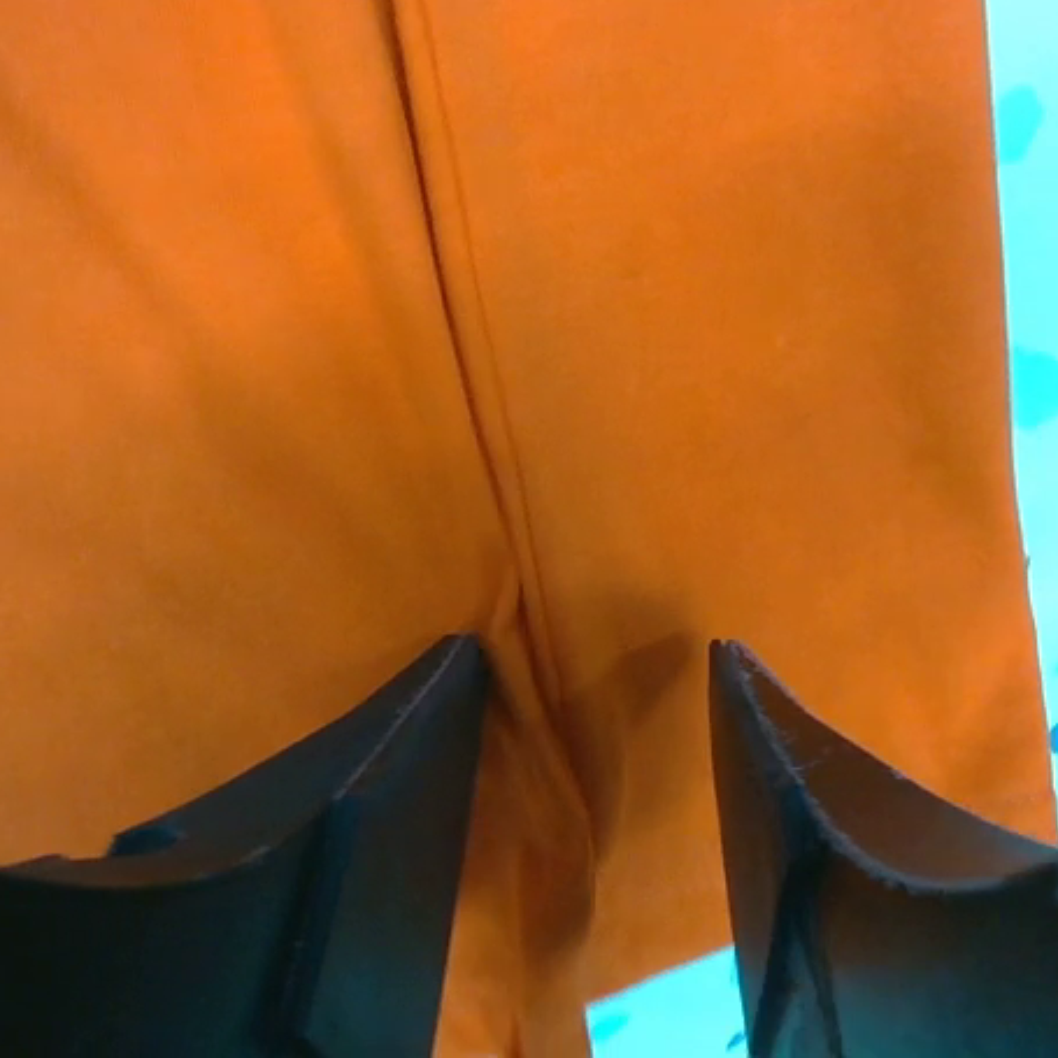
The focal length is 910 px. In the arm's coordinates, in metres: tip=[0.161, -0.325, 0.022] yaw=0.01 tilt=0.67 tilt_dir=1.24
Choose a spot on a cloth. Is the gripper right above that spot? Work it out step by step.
Cloth: at (366, 301)
Going straight down, the gripper lands at: (590, 653)
Gap right in the picture ≈ -0.032 m
Gap up in the picture ≈ 0.056 m
Picture right, in the arm's axes = (cos(yaw), sin(yaw)) = (cos(0.01), sin(0.01)) = (1.000, 0.010)
Picture up, in the arm's axes = (-sin(yaw), cos(yaw)) = (-0.010, 1.000)
Move = gap right × picture right + gap up × picture up = -0.032 × (1.000, 0.010) + 0.056 × (-0.010, 1.000) = (-0.033, 0.056) m
Goal = tip + move = (0.161, -0.325) + (-0.033, 0.056) = (0.128, -0.269) m
Distance to move = √((-0.033)² + 0.056²) = 0.065 m
Lined up (within 0.02 m)? 0.065 ≥ 0.02, so no
